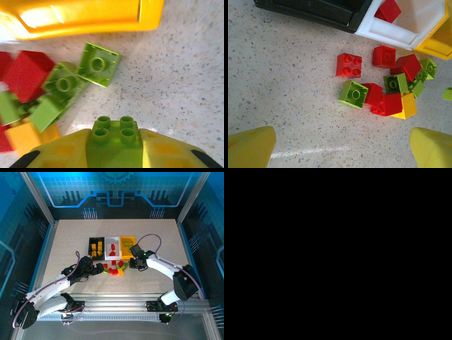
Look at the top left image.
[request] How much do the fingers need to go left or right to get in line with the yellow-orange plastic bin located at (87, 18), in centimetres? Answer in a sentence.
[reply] The left/right displacement of the yellow-orange plastic bin located at (87, 18) relative to the tool tip is 2.0 centimetres left.
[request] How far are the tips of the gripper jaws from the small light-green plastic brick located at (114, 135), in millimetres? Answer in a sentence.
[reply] The small light-green plastic brick located at (114, 135) is located 11 millimetres from the end effector's fingertips.
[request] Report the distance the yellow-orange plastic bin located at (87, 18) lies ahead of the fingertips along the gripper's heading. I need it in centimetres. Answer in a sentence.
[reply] The gripper's remaining advance to be level with the yellow-orange plastic bin located at (87, 18) is 4.3 centimetres.
